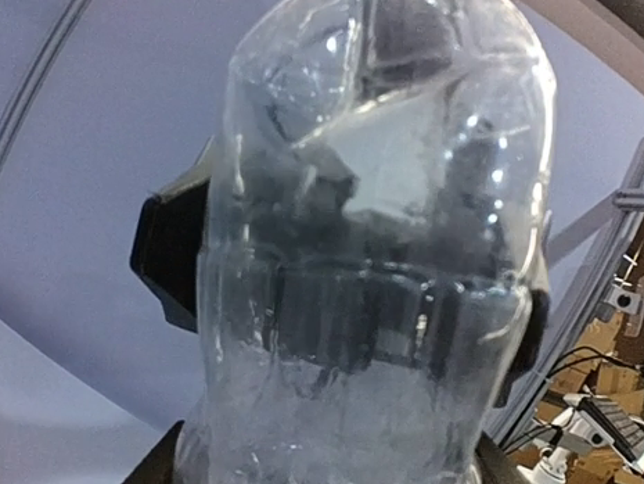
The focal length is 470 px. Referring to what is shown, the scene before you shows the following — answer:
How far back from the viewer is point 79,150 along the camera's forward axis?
71.2cm

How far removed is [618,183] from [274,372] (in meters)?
0.86

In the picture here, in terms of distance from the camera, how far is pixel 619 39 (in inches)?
76.96

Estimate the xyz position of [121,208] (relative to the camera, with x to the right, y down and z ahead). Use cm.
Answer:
(-32.8, -5.0, 72.2)

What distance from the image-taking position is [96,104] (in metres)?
0.70

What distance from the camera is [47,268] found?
0.73 metres

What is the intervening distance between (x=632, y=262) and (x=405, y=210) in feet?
2.78

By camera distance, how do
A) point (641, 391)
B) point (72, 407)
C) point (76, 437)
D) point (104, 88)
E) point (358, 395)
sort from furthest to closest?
point (641, 391)
point (104, 88)
point (72, 407)
point (76, 437)
point (358, 395)

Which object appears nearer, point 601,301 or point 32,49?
point 32,49

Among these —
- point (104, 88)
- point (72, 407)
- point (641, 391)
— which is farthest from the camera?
point (641, 391)

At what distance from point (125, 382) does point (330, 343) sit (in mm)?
793

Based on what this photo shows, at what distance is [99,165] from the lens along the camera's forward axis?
0.71 meters

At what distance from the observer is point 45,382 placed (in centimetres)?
62.7

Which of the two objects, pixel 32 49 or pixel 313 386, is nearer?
pixel 313 386

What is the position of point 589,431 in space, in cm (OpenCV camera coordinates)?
(50.8, 37.3, 75.9)

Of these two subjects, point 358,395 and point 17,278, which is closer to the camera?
point 358,395

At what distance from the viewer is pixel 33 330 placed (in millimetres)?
737

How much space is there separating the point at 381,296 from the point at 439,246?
0.43 inches

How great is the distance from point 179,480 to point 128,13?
2.655 feet

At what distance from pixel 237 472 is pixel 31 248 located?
0.82 metres

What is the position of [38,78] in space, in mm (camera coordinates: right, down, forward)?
(-499, -277, 687)

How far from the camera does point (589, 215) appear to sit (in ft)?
2.42

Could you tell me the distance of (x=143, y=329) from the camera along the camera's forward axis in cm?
73.9
